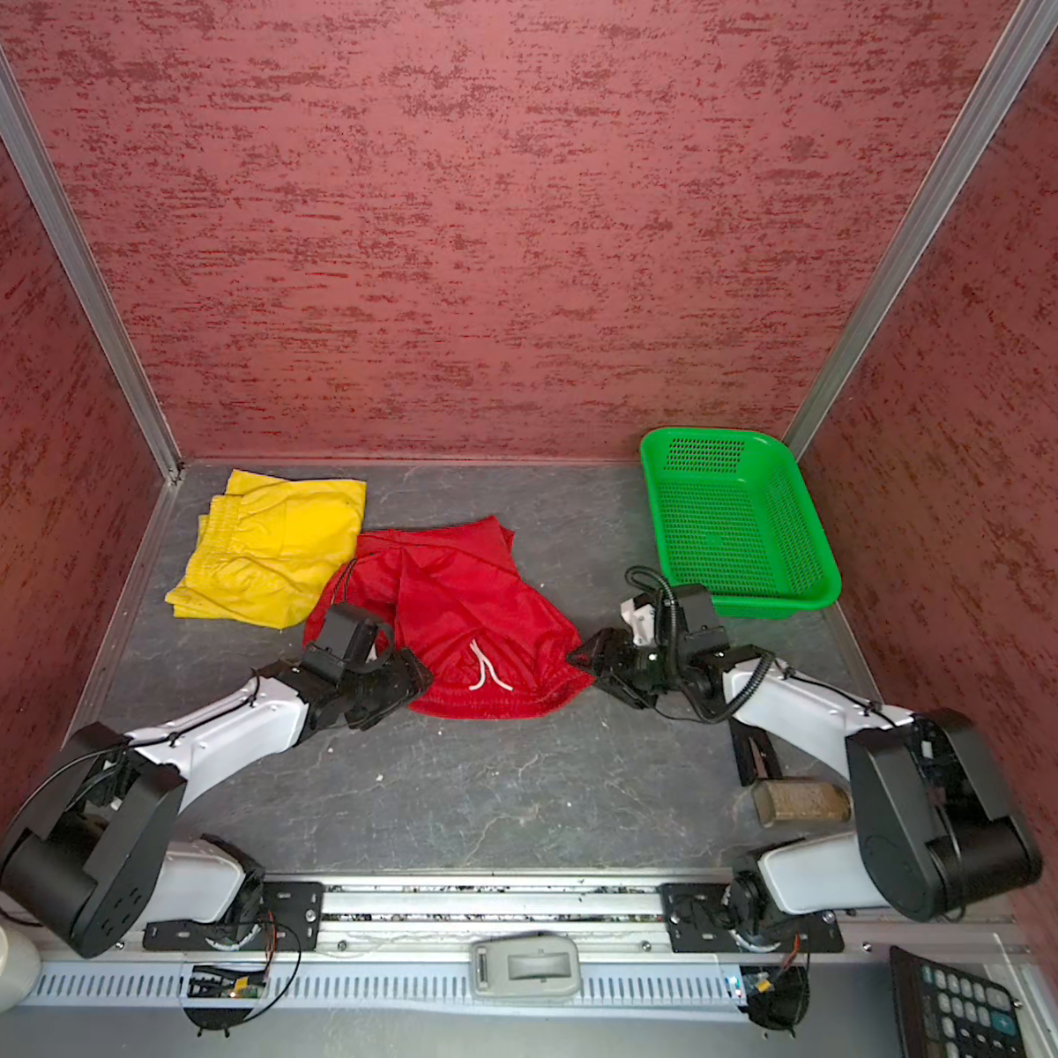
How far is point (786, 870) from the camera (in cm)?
62.3
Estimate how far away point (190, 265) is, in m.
0.963
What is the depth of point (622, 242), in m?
0.924
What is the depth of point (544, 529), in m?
1.145
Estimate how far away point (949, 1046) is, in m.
0.663
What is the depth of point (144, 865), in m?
0.445
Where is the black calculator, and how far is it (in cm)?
(941, 1012), 68.1 cm
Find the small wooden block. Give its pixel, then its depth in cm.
(776, 800), 80.0 cm
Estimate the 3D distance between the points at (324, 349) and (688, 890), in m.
0.936
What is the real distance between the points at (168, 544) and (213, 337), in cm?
37.9
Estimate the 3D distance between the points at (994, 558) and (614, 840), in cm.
59.0
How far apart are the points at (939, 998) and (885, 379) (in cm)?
81.6
